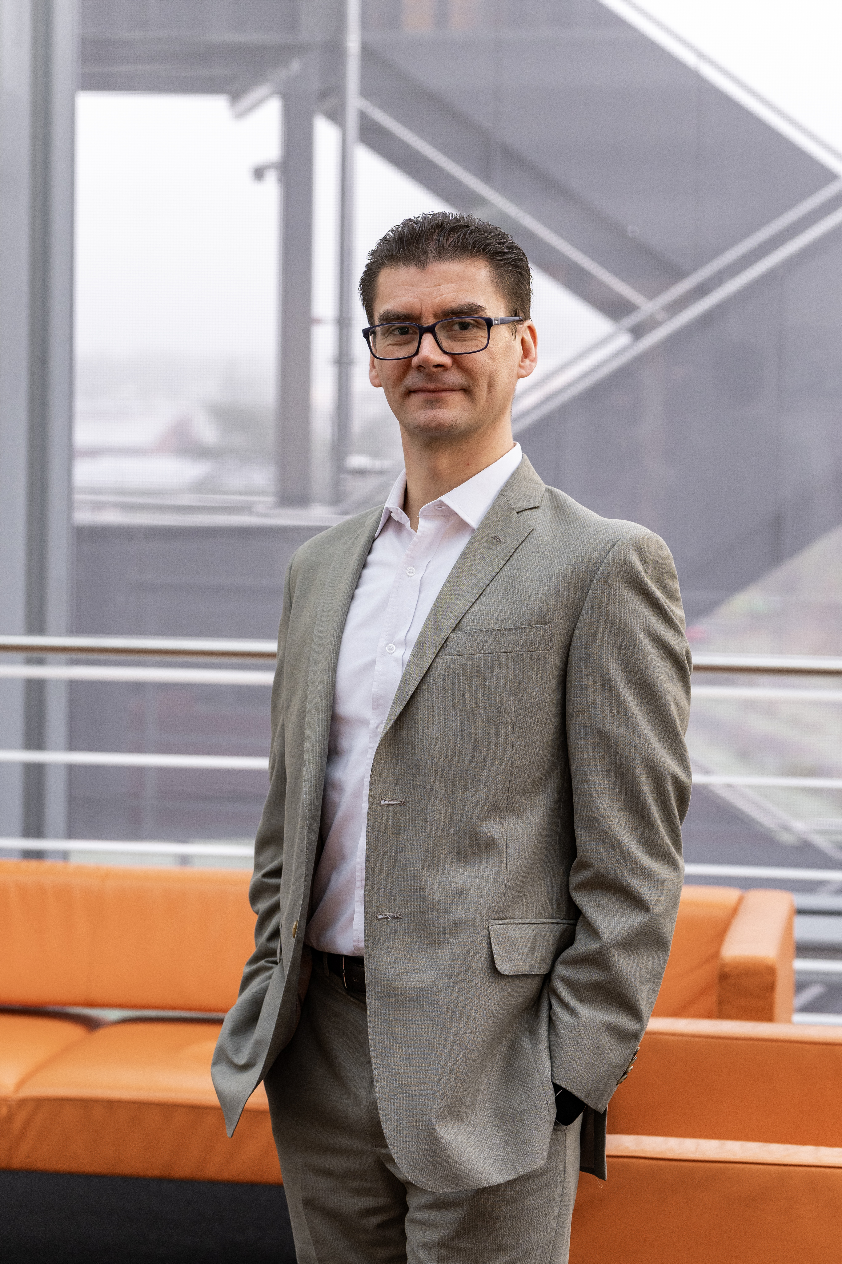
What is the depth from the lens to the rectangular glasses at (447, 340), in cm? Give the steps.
Edges: (362, 333), (523, 320)
Real size across the view: about 16.6 cm
Size in the image = sqrt((523 - 362)^2 + (333 - 320)^2) = 162 px
Focal length: about 2980 px
Distance from the camera = focal length * real size / size in the image = 2980 * 16.6 / 162 = 305.4 cm
